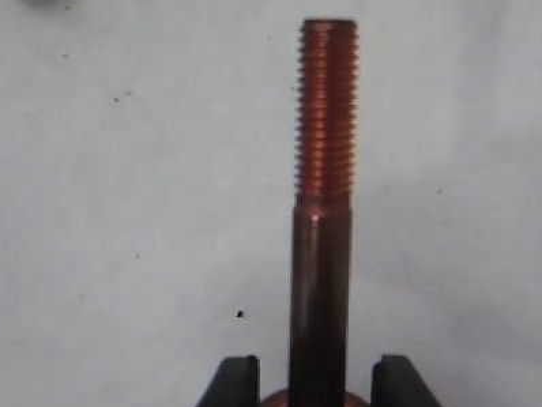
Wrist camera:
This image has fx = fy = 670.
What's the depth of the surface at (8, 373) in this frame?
209mm
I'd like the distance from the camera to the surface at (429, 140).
183mm
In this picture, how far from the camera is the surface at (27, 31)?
191mm
